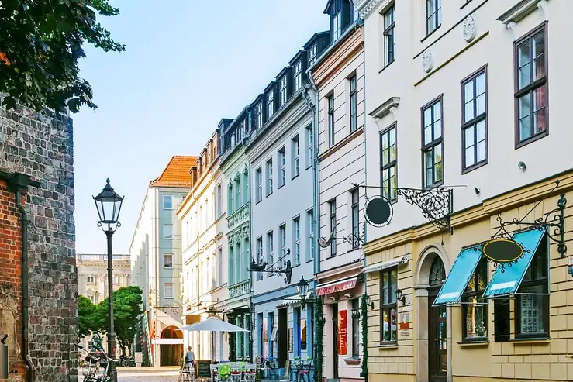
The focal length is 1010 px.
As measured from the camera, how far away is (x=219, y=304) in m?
55.7

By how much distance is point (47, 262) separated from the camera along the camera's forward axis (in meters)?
27.2

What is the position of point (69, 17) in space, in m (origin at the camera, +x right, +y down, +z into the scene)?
(-1.79, -1.43, 8.35)

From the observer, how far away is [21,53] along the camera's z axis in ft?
30.3

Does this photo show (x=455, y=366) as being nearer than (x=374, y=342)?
Yes

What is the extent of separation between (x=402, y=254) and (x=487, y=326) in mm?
5040

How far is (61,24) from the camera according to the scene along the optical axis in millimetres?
8311

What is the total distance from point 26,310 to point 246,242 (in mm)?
24232

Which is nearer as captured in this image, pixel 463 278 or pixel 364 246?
pixel 463 278

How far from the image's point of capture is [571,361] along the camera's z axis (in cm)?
1786

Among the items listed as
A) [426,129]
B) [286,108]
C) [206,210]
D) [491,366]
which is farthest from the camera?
[206,210]

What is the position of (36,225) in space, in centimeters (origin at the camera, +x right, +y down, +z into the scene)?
(-663, 92, 2680)

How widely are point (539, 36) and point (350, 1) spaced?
13.3 m

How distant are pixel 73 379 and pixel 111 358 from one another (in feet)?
40.1

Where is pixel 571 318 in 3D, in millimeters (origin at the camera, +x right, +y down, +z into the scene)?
(5043, 2247, 17873)

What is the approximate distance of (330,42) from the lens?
35.4 metres

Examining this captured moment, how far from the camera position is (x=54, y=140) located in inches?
1098

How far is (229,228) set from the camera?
52.4 metres

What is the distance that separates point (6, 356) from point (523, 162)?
10.4 meters

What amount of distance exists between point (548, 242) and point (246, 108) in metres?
31.1

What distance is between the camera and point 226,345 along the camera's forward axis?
174 feet

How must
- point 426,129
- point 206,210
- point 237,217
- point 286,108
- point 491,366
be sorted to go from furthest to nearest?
point 206,210, point 237,217, point 286,108, point 426,129, point 491,366

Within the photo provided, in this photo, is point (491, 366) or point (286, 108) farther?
point (286, 108)
